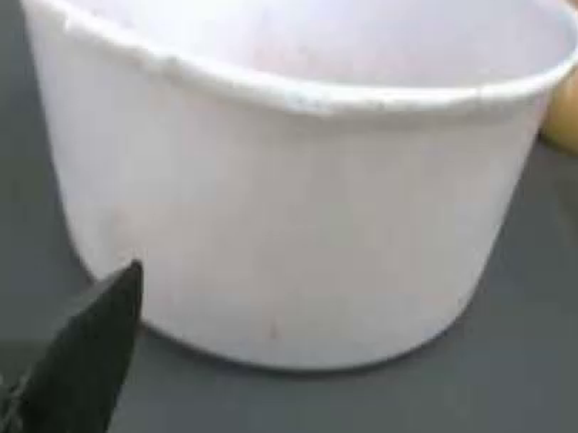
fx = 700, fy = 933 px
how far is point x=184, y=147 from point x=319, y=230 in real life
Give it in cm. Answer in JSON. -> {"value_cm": 4.7}
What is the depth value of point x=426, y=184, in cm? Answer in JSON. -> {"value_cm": 23.0}
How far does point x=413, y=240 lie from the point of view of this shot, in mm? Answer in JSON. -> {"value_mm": 241}
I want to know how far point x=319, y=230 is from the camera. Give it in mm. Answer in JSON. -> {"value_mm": 229}
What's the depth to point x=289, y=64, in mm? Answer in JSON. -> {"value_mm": 398}
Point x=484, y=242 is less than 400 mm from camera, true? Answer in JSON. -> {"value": true}
